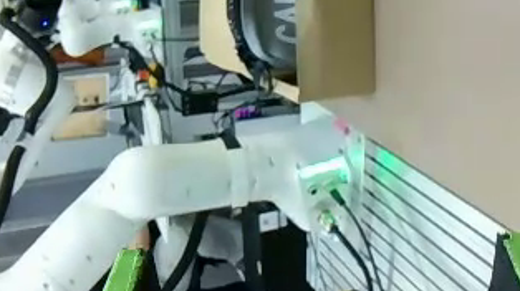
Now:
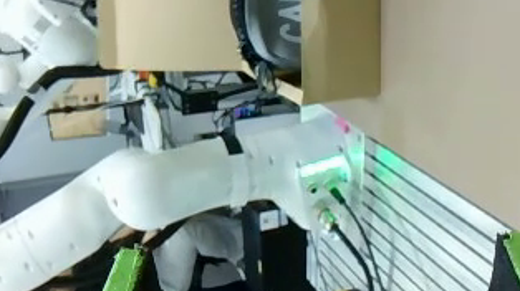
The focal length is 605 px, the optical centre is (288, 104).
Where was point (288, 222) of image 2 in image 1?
[288, 223]
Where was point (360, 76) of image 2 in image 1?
[354, 75]
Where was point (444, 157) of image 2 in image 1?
[444, 160]
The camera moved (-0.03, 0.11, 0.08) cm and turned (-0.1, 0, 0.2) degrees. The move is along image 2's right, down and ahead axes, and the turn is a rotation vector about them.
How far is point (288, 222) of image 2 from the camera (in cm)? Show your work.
Match in image 1: (288, 223)
Lens distortion: small
Without the rotation = (288, 223) rotated by (0.1, 0, -0.2) degrees = (288, 222)
Disparity in x = 288 - 288 = 0 px, too small to triangulate
Estimated depth: about 238.8 cm
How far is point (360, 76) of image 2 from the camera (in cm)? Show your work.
Match in image 1: (354, 75)
Lens distortion: small
Without the rotation = (354, 75) rotated by (0.1, 0, -0.2) degrees = (354, 74)
Disparity in x = 354 - 360 = -6 px, too small to triangulate
Estimated depth: about 59.9 cm
